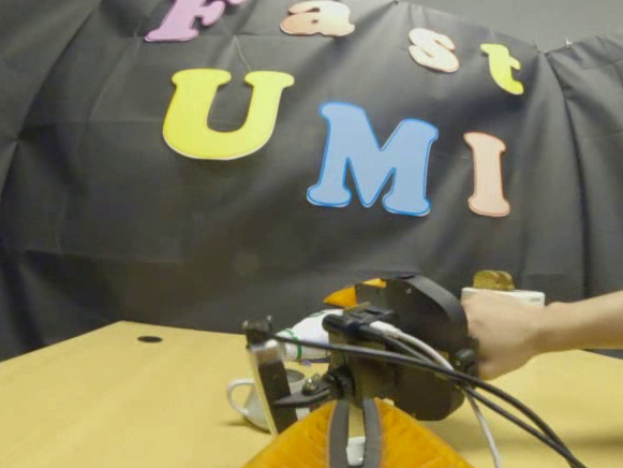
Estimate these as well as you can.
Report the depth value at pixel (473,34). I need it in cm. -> The depth is 109.8 cm.
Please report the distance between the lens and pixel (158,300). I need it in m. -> Depth: 0.821 m.
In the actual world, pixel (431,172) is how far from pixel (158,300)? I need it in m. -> Approximately 0.857 m.
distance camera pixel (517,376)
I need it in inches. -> It's about 21.1 in away.
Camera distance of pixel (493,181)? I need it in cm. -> Roughly 98.5 cm from the viewpoint.
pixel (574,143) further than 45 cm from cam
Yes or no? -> Yes.
